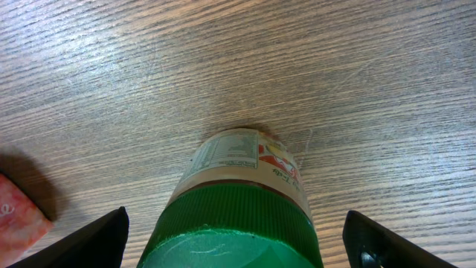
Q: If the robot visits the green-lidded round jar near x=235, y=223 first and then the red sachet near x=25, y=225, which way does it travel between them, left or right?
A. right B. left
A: B
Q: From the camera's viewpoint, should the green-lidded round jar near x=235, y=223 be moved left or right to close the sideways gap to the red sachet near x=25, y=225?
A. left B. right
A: A
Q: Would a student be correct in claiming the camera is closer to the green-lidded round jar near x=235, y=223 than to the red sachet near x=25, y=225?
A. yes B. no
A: A
